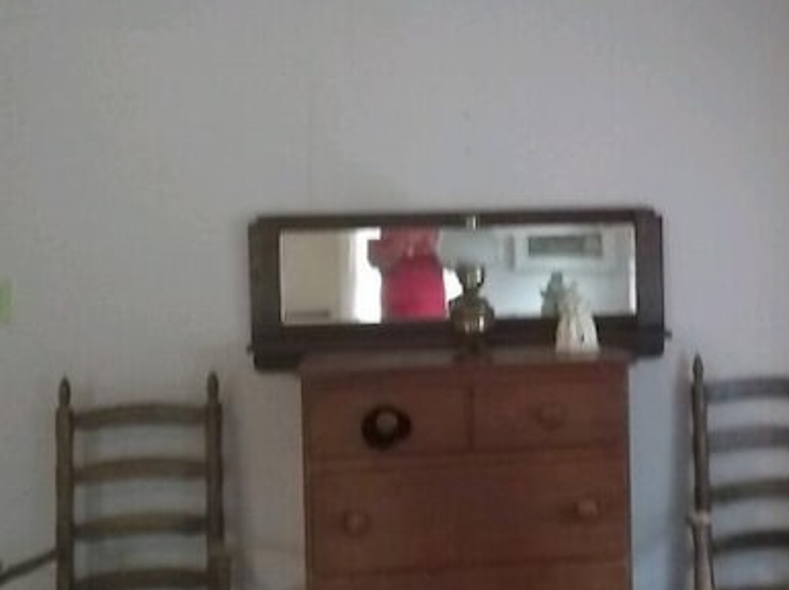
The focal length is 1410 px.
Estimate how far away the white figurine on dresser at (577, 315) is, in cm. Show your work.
Edge pixels: (573, 284), (573, 356)
Physical size ~ 16.5 cm
Size in the image = 356 - 284 = 72 px
Distance = focal length * physical size / size in the image = 1410 * 16.5 / 72 = 323.1 cm
